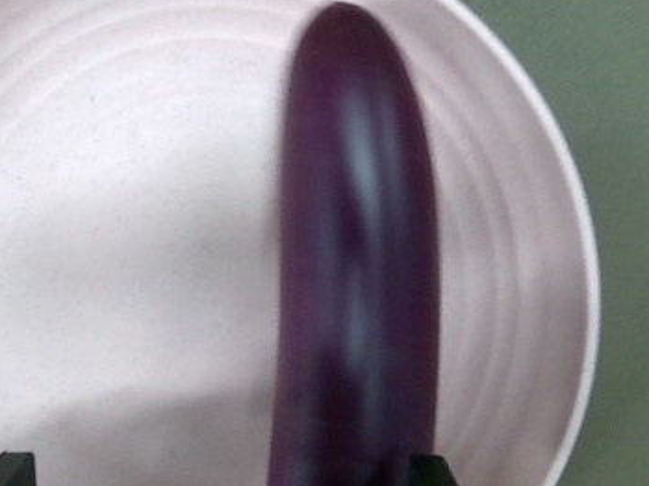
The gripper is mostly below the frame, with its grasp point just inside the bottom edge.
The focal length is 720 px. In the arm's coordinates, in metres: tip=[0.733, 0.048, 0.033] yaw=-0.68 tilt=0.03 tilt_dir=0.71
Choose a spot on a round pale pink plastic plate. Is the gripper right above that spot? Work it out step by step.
Round pale pink plastic plate: pixel (43, 243)
Going straight down, the gripper lands at: (231, 425)
Error right in the picture ≈ -0.051 m
Error up in the picture ≈ 0.050 m
Picture right, in the arm's axes = (cos(yaw), sin(yaw)) = (cos(-0.68), sin(-0.68)) = (0.778, -0.629)
Picture up, in the arm's axes = (-sin(yaw), cos(yaw)) = (0.629, 0.778)
Move = error right × picture right + error up × picture up = -0.051 × (0.778, -0.629) + 0.050 × (0.629, 0.778) = (-0.008, 0.071) m
New position = tip + move = (0.733, 0.048) + (-0.008, 0.071) = (0.725, 0.119) m
Distance to move = √((-0.008)² + 0.071²) = 0.071 m
Lined up (within 0.02 m)? 0.071 ≥ 0.02, so no
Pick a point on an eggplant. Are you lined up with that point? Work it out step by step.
Eggplant: pixel (360, 262)
Going straight down, the gripper lands at: (231, 425)
Error right in the picture ≈ 0.030 m
Error up in the picture ≈ 0.050 m
Picture right, in the arm's axes = (cos(yaw), sin(yaw)) = (cos(-0.68), sin(-0.68)) = (0.778, -0.629)
Picture up, in the arm's axes = (-sin(yaw), cos(yaw)) = (0.629, 0.778)
Move = error right × picture right + error up × picture up = 0.030 × (0.778, -0.629) + 0.050 × (0.629, 0.778) = (0.055, 0.020) m
New position = tip + move = (0.733, 0.048) + (0.055, 0.020) = (0.788, 0.068) m
Distance to move = √(0.055² + 0.020²) = 0.059 m
Lined up (within 0.02 m)? 0.059 ≥ 0.02, so no
